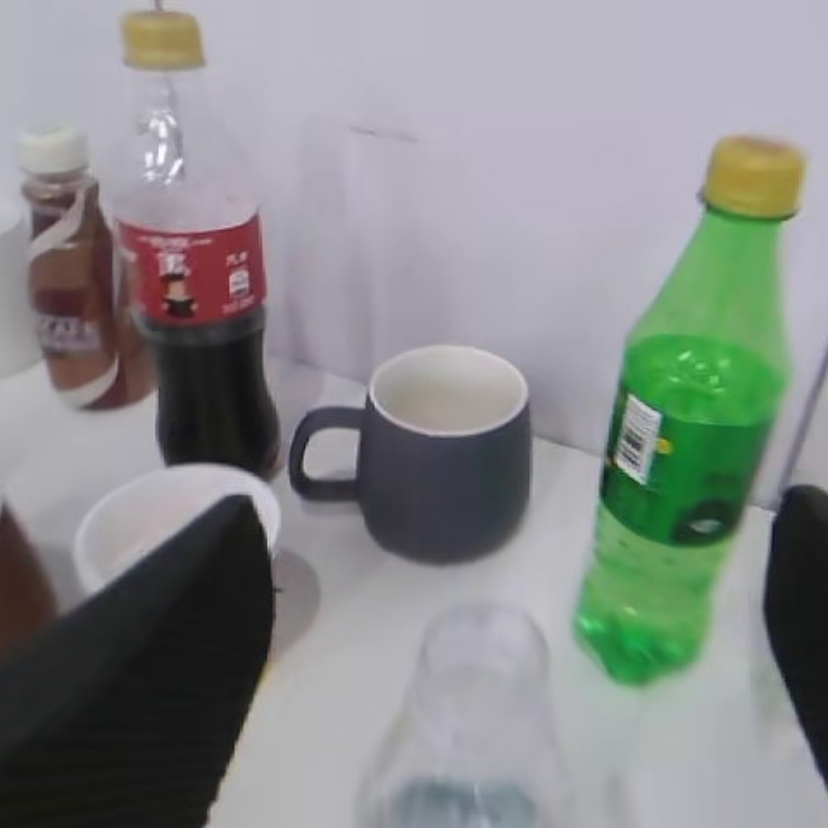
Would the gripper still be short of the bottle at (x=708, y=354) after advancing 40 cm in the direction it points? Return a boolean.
false

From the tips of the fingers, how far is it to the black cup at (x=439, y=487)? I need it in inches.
10.7 in away.

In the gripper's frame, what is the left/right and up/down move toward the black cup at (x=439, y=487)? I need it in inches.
It's 1.4 in to the left and 5.2 in down in the gripper's frame.

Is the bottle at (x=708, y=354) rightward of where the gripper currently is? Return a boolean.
true

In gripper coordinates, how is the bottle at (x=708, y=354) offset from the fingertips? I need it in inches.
In the gripper frame, the offset from the fingertips to the bottle at (x=708, y=354) is 2.5 in to the right, 1.4 in down and 6.4 in forward.

